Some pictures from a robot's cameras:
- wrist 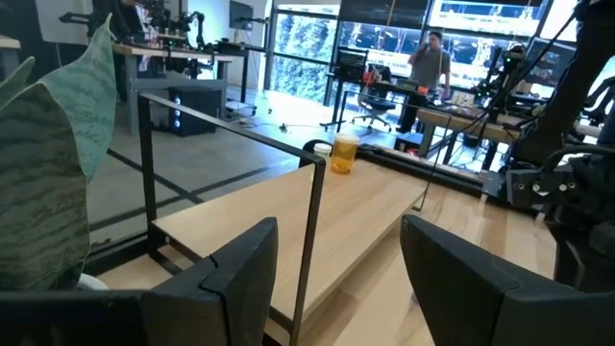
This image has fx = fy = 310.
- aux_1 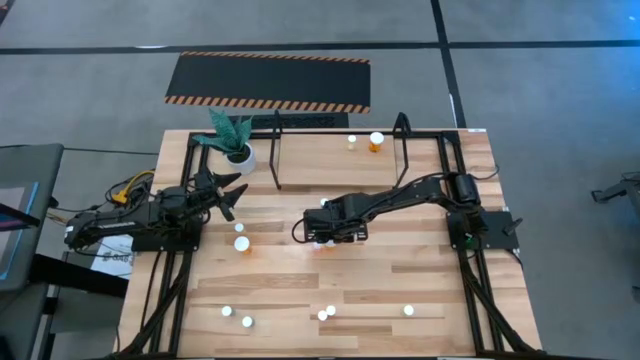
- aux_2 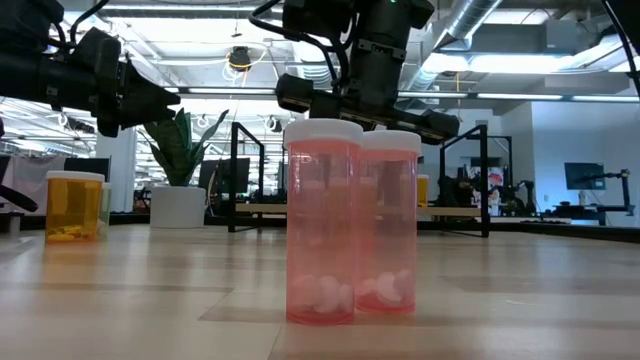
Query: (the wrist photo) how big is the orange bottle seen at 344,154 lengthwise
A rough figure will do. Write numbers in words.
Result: seven centimetres
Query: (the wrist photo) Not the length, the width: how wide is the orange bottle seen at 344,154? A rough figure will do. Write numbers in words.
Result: four centimetres
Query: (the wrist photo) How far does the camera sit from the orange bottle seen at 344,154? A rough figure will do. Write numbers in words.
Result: fifty-six centimetres
